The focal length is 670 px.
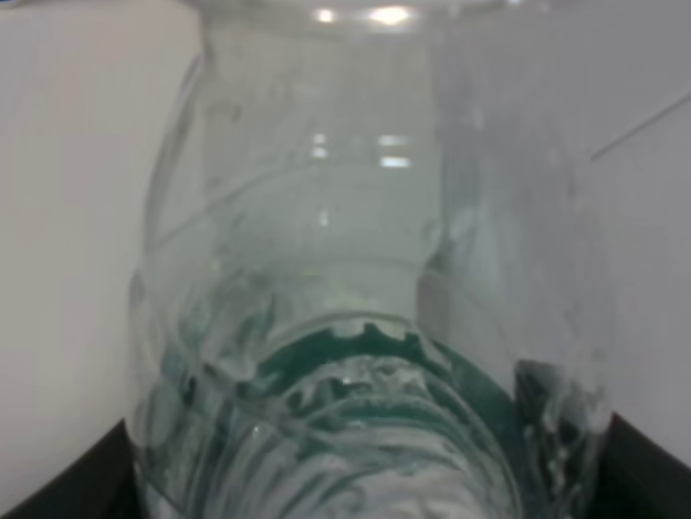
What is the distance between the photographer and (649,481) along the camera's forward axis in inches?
3.17

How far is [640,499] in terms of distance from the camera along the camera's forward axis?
77mm

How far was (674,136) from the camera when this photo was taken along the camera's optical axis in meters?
0.365

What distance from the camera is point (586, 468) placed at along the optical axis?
0.300 feet

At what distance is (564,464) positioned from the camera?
10.0 cm

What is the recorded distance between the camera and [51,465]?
0.954ft

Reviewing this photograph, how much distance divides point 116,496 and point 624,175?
0.340 meters

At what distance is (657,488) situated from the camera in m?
0.079

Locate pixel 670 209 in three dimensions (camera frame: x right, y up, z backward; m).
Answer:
(0.172, 0.026, -0.359)

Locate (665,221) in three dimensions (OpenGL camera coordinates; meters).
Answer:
(0.169, 0.020, -0.359)

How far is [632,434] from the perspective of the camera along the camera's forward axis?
0.294 feet
